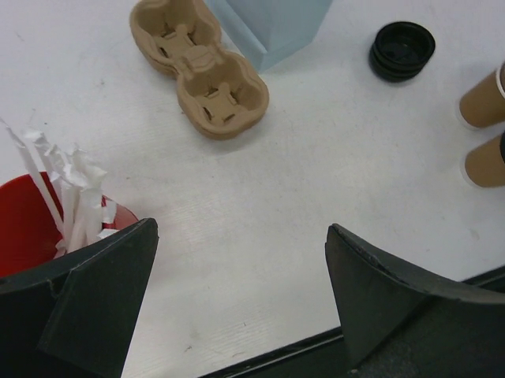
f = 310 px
To come at the plain red cup from its side facing away from the gripper, should you approach it from its left or right, in the camera's view?
left

Is the plain red cup closer to the image's right edge than to its left edge?
no

